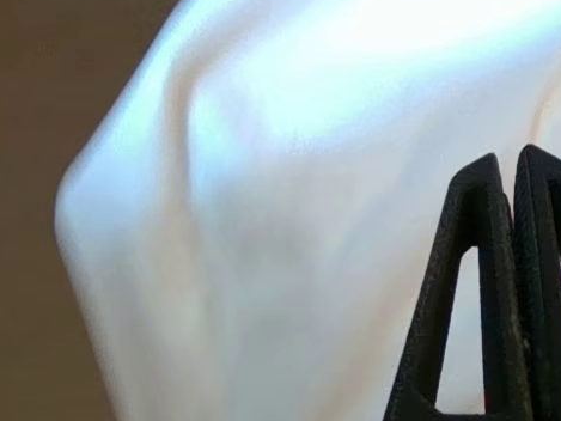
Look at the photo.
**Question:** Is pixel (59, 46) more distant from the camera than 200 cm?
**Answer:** No.

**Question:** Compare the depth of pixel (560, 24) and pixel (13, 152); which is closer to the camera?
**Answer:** Pixel (560, 24).

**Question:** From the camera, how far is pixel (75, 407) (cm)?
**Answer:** 86 cm.

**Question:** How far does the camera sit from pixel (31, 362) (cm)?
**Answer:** 87 cm.

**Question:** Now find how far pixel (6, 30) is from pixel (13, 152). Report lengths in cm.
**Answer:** 17 cm.

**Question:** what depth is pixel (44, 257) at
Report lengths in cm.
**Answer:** 91 cm.

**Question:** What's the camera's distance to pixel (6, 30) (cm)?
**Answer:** 103 cm.

